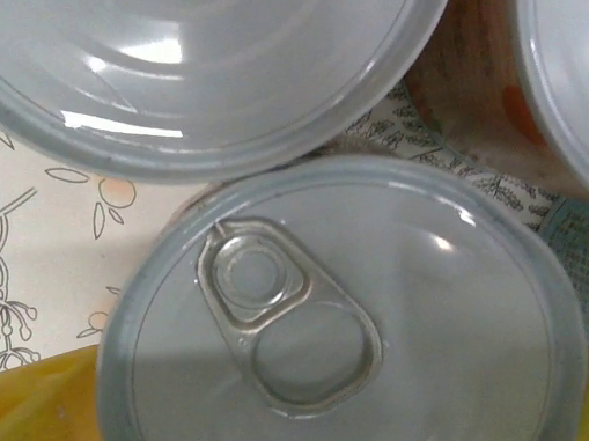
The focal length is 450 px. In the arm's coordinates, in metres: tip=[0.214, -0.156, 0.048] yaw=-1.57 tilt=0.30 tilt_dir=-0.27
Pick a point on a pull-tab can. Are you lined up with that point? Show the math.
Pull-tab can: at (338, 324)
Where the gripper would land: (321, 362)
Gap right in the picture: about 0.002 m
Gap up in the picture: about 0.016 m
Picture right, in the arm's axes = (cos(yaw), sin(yaw)) = (cos(-1.57), sin(-1.57)) = (0.001, -1.000)
Picture up, in the arm's axes = (-sin(yaw), cos(yaw)) = (1.000, 0.001)
Move = gap right * picture right + gap up * picture up = 0.002 * (0.001, -1.000) + 0.016 * (1.000, 0.001) = (0.016, -0.002) m
Target = tip + move = (0.214, -0.156) + (0.016, -0.002) = (0.230, -0.158) m
Distance to move = sqrt(0.016^2 + (-0.002)^2) = 0.016 m
Lined up (within 0.02 m)? 0.016 < 0.02, so yes
